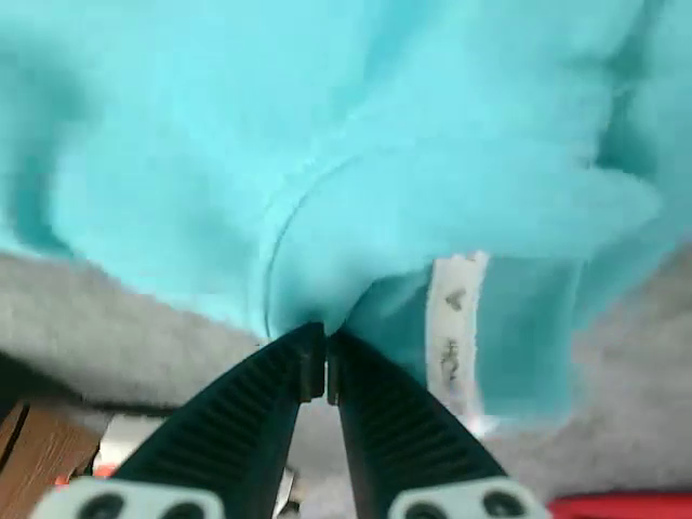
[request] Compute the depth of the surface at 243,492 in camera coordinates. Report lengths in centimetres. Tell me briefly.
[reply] Estimated at 7.8 cm.
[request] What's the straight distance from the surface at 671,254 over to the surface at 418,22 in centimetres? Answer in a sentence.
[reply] They're about 9.0 cm apart.
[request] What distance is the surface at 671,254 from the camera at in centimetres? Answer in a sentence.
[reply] It's 12.9 cm away.
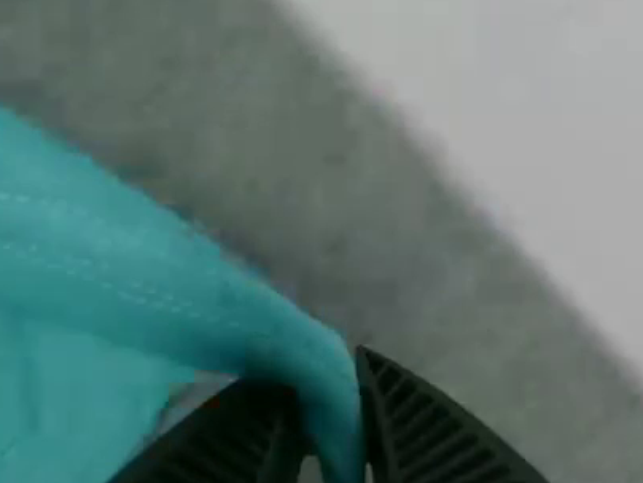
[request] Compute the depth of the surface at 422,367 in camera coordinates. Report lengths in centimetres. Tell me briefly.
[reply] Estimated at 34.0 cm.
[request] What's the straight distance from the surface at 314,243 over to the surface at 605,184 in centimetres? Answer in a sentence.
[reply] They're about 14.0 cm apart.
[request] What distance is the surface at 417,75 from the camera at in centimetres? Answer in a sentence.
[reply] It's 33.4 cm away.
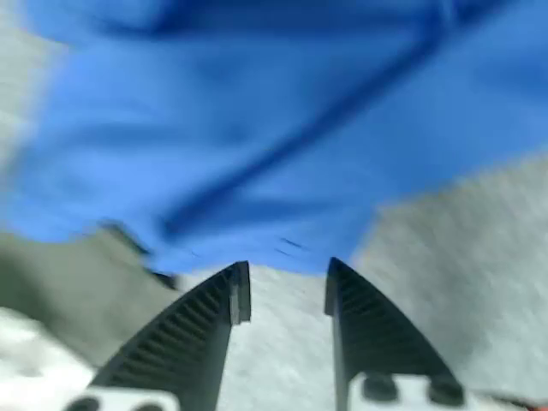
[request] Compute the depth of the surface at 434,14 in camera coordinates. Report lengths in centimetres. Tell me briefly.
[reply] Estimated at 14.2 cm.
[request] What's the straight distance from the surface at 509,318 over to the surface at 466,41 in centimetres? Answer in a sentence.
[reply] They're about 16.3 cm apart.
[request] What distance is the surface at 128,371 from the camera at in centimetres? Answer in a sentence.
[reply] It's 8.4 cm away.
